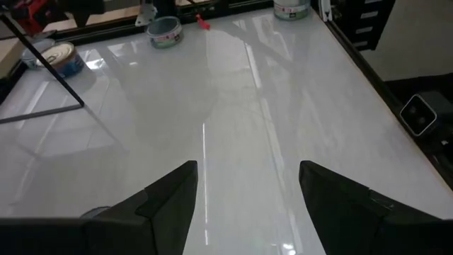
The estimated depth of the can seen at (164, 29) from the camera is 52.9 cm.
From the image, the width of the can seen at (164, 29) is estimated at 7.7 cm.
